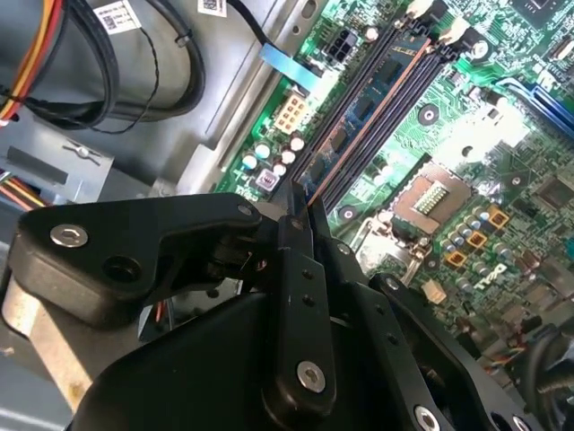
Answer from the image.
Camera distance of the ram located at (359, 111)? Measure in cm. Answer in a sentence. -> The distance from the camera to the ram located at (359, 111) is 19.2 cm.
Does the spot at (349, 236) appear closer to the camera than the spot at (364, 121) in this picture? Reply YES or NO. -> NO
Distance of the spot at (55, 52) from the lens? Measure in cm. Answer in a sentence. -> In camera coordinates, the spot at (55, 52) has a depth of 14.1 cm.
